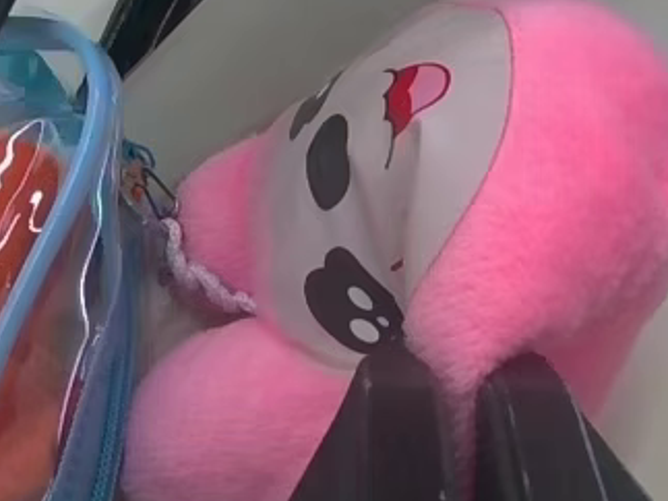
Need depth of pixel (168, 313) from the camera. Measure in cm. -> 15.9 cm.
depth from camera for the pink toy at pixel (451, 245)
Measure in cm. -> 8.8 cm.
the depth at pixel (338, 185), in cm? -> 11.8 cm.
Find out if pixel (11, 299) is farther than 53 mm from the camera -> Yes.
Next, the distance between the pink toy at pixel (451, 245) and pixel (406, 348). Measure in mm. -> 12 mm.
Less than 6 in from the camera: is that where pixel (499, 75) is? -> Yes.
